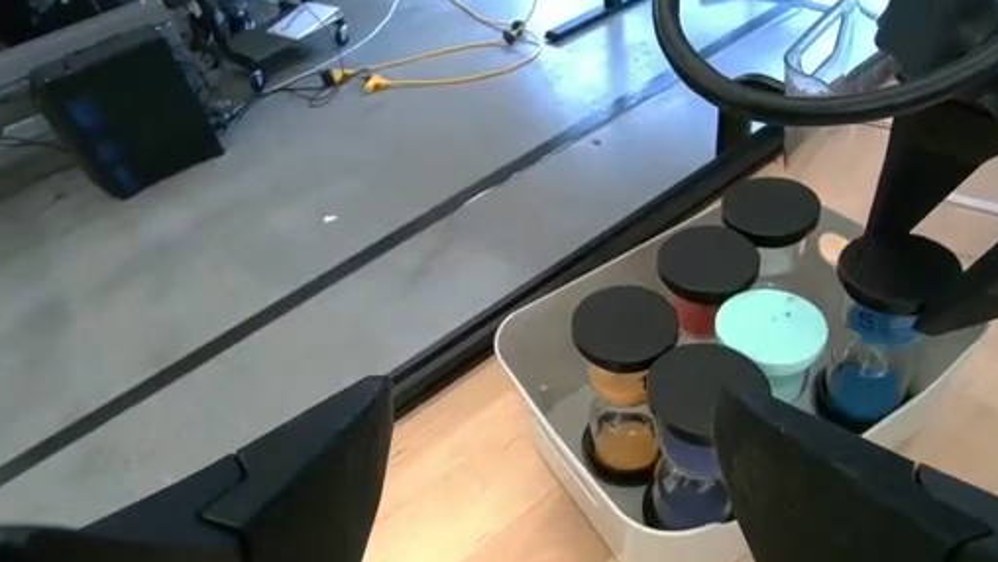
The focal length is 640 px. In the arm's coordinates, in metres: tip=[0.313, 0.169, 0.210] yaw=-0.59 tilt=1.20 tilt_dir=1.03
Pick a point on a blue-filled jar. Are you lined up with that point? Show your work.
Blue-filled jar: at (869, 368)
Going straight down, the gripper lands: below the image
Offset right in the image ≈ 0.154 m
Offset up in the image ≈ 0.139 m
Image right, in the arm's axes = (cos(yaw), sin(yaw)) = (cos(-0.59), sin(-0.59)) = (0.831, -0.556)
Image up, in the arm's axes = (-sin(yaw), cos(yaw)) = (0.556, 0.831)
Move = offset right × image right + offset up × image up = 0.154 × (0.831, -0.556) + 0.139 × (0.556, 0.831) = (0.205, 0.030) m
New position = tip + move = (0.313, 0.169) + (0.205, 0.030) = (0.518, 0.199) m
Distance to move = √(0.205² + 0.030²) = 0.207 m
Lined up (within 0.02 m)? 0.207 ≥ 0.02, so no
